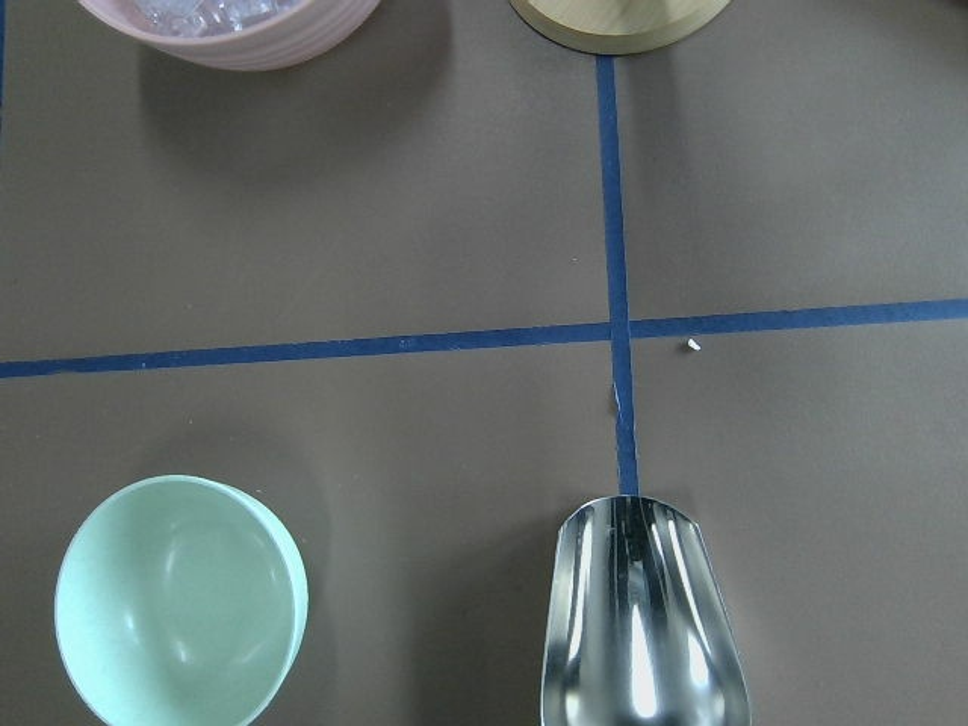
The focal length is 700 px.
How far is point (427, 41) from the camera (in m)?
0.417
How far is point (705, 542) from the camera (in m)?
0.369
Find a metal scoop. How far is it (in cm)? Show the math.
Pixel: (640, 649)
Opposite edges: (549, 611), (723, 611)
Apparent size = 723 - 549 = 174 px
Physical size ~ 8.6 cm
Distance from the camera = focal length * physical size / apparent size = 700 * 8.6 / 174 = 34.6 cm
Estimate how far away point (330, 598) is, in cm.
39.9
